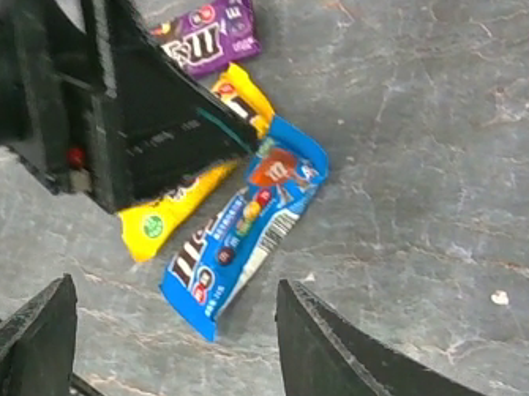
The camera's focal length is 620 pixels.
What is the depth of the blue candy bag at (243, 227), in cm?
36.4
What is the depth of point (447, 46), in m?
0.35
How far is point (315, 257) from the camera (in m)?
0.35
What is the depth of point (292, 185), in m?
0.34
